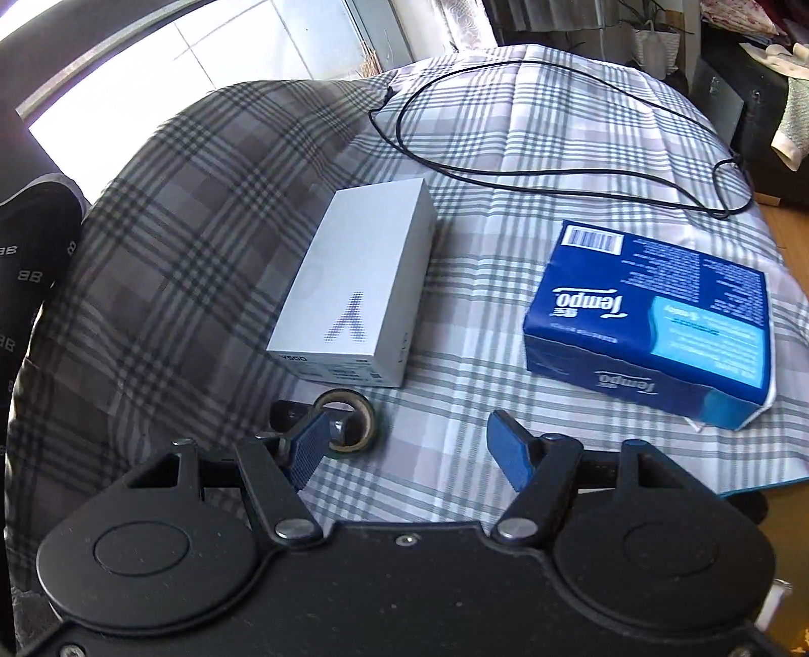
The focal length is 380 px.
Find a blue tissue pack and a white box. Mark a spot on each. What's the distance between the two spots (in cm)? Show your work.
Blue tissue pack: pixel (653, 324), depth ≈ 17.7 cm
White box: pixel (362, 288), depth ≈ 27.2 cm
Difference in the image plane ≈ 17.0 cm
Depth difference = 27.2 − 17.7 = 9.5 cm
Total distance = √(difference in the image plane² + depth difference²) = √(17.0² + 9.5²) = 19.5 cm
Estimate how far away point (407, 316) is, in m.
0.289
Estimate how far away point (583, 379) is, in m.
0.221
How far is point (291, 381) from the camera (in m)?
0.313
